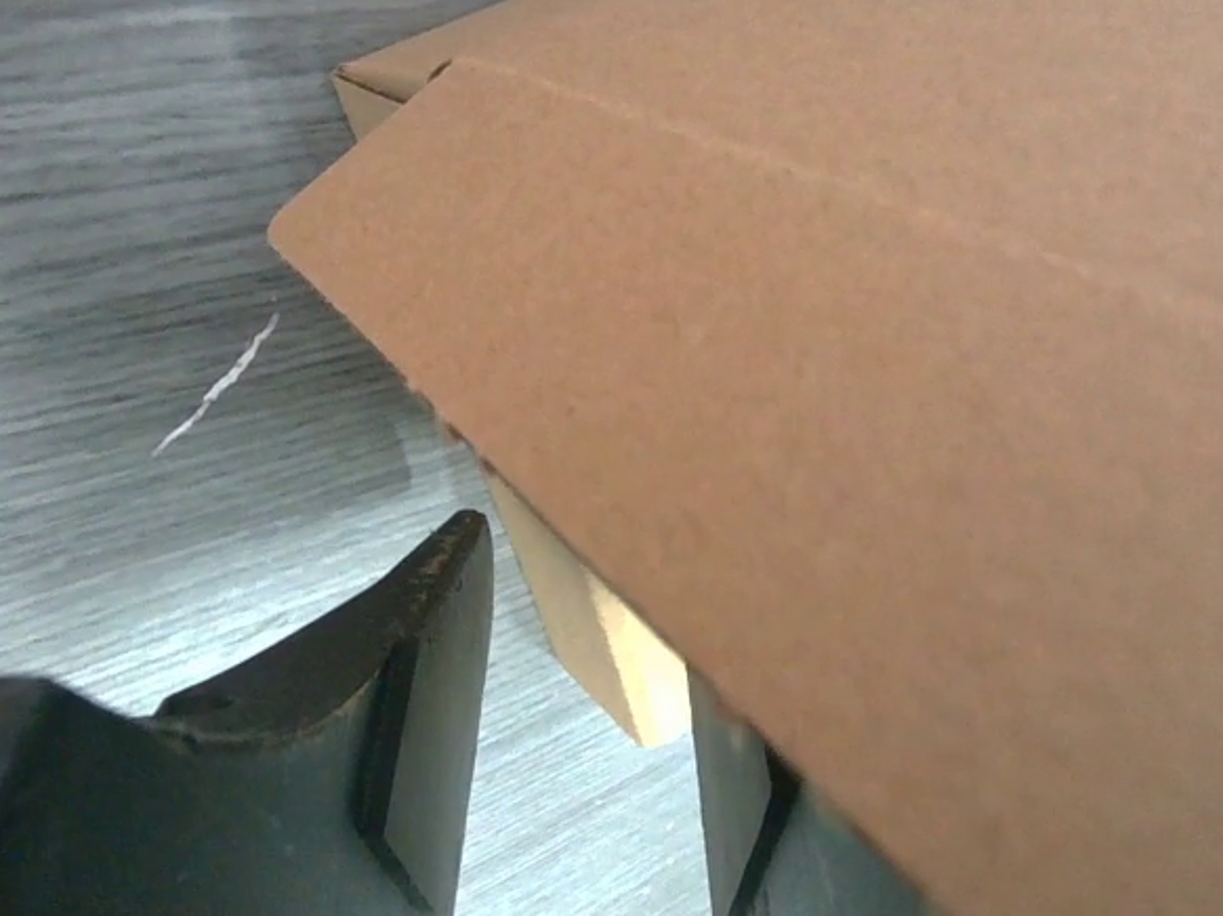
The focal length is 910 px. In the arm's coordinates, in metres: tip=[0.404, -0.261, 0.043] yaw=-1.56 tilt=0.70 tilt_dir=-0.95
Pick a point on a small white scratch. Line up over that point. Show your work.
Small white scratch: pixel (265, 332)
Going straight down, the gripper lands at: (509, 465)
Offset right in the picture ≈ -0.039 m
Offset up in the picture ≈ 0.035 m
Picture right, in the arm's axes = (cos(yaw), sin(yaw)) = (cos(-1.56), sin(-1.56)) = (0.011, -1.000)
Picture up, in the arm's axes = (-sin(yaw), cos(yaw)) = (1.000, 0.011)
Move = offset right · picture right + offset up · picture up = -0.039 · (0.011, -1.000) + 0.035 · (1.000, 0.011) = (0.035, 0.039) m
Goal = tip + move = (0.404, -0.261) + (0.035, 0.039) = (0.439, -0.222) m
Length of the move = √(0.035² + 0.039²) = 0.052 m
Lined up already (within 0.02 m)? 0.052 ≥ 0.02, so no
